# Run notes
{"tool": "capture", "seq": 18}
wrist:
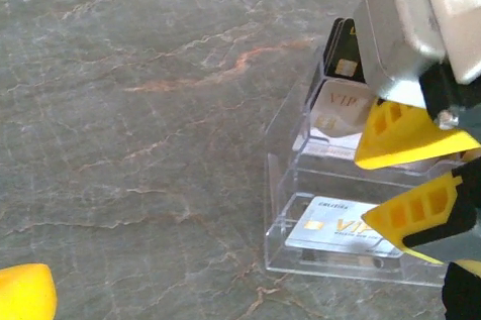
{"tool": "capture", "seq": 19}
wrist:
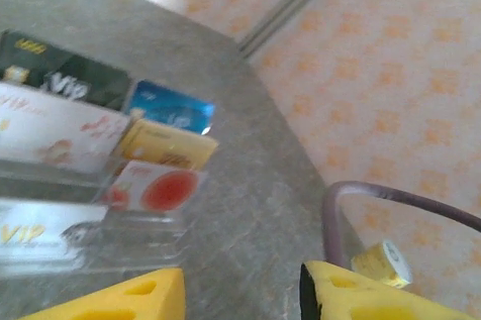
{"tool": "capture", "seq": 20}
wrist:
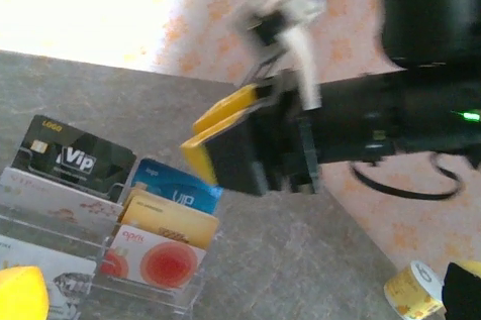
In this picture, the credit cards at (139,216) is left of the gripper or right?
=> Left.
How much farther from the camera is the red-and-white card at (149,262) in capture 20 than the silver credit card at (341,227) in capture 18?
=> 127 millimetres.
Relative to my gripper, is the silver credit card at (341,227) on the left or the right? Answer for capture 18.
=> Right.
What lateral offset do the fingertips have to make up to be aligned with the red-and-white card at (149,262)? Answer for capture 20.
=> Left 89 millimetres.
